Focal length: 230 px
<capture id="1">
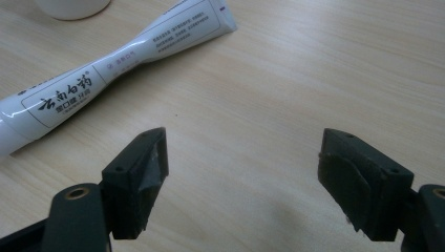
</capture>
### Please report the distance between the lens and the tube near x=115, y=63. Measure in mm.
149 millimetres

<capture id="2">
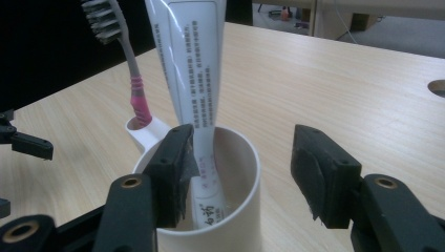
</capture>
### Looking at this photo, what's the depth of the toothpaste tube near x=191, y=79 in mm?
118 millimetres

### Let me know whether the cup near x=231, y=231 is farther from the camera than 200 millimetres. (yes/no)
no

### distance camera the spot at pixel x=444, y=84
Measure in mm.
309 millimetres

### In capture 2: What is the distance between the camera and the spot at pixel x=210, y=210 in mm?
136 millimetres

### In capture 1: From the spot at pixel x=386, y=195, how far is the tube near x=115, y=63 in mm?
156 millimetres

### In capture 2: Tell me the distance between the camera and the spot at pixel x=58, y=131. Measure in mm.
359 millimetres

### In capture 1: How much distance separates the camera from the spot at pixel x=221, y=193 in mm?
135 millimetres

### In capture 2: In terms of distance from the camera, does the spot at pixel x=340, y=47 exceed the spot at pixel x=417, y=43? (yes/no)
no

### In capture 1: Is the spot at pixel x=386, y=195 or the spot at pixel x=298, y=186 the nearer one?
the spot at pixel x=386, y=195

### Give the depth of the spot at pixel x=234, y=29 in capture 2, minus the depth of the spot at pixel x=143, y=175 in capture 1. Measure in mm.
505 millimetres

